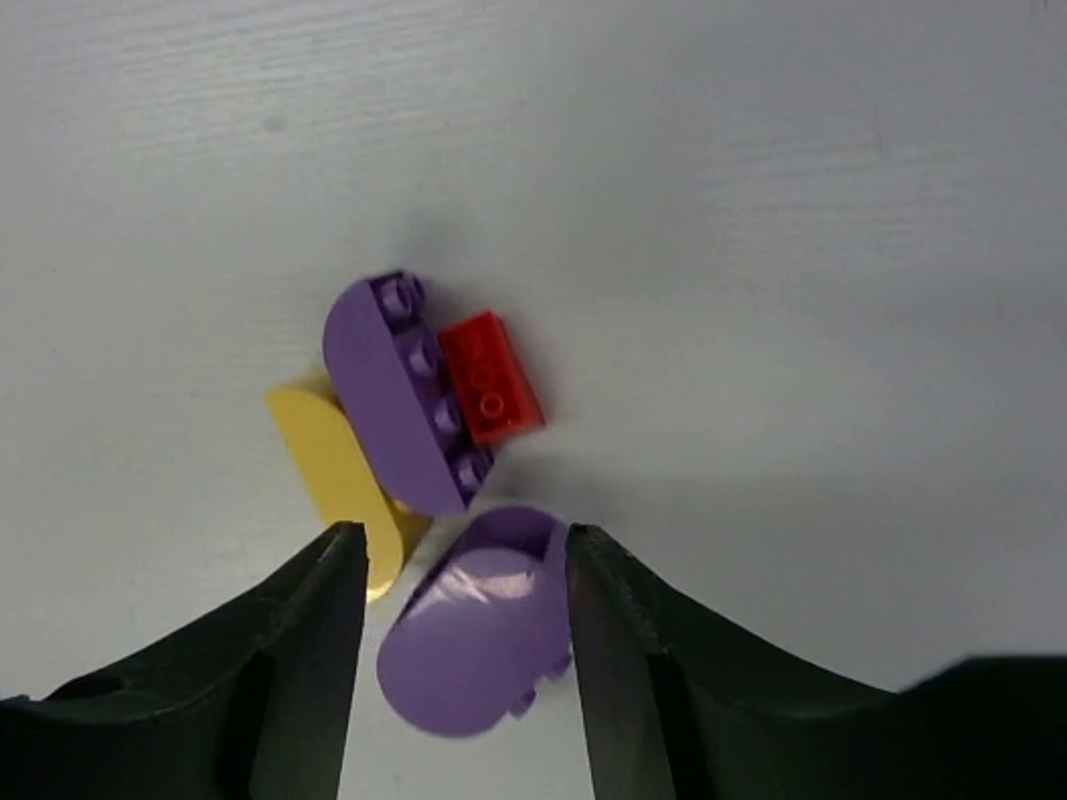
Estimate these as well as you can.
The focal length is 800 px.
How broad is the purple lego located at [395, 393]?
Answer:
27mm
